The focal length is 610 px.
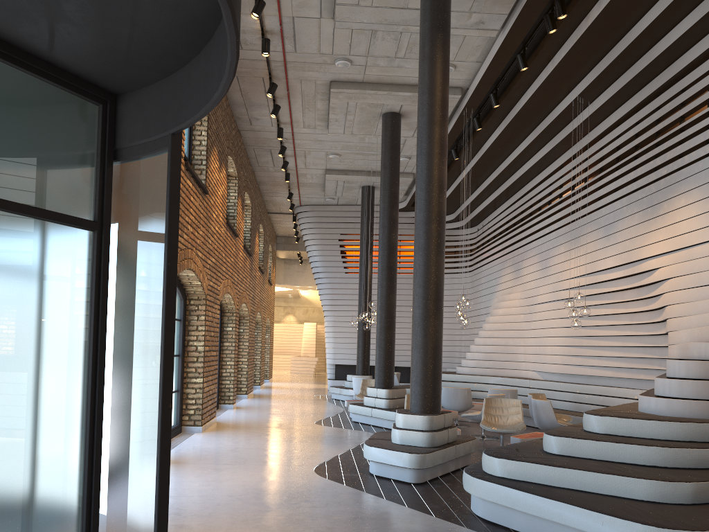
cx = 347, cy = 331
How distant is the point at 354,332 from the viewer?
20295mm

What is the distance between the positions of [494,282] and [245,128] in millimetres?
7559

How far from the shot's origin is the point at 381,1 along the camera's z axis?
315 inches

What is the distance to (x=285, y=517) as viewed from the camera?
520 cm

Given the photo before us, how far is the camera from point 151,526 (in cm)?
293

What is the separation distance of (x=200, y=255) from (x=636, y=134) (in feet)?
22.9

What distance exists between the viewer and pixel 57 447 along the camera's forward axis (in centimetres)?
291

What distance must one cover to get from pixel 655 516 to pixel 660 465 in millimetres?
955

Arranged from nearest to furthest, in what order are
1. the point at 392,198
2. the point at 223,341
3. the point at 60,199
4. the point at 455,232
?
the point at 60,199, the point at 392,198, the point at 223,341, the point at 455,232

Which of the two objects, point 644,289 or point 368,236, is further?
point 368,236

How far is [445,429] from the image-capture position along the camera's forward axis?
7.25 metres

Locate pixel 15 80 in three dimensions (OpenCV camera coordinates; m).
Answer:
(-1.46, -1.11, 2.69)

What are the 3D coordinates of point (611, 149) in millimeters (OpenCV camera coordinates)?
(4379, -3027, 10114)

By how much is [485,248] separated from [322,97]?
817 centimetres

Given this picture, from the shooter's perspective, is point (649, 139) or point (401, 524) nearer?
point (401, 524)

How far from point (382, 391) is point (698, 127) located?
6.46 m

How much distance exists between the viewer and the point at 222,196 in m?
11.5

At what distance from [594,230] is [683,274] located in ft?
9.24

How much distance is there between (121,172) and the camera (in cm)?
317

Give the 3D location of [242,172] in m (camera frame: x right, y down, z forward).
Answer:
(-2.44, -3.71, 14.21)

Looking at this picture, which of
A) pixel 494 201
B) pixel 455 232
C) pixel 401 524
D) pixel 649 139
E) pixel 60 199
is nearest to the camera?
pixel 60 199

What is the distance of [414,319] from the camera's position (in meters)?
7.30

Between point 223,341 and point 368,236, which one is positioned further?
point 368,236
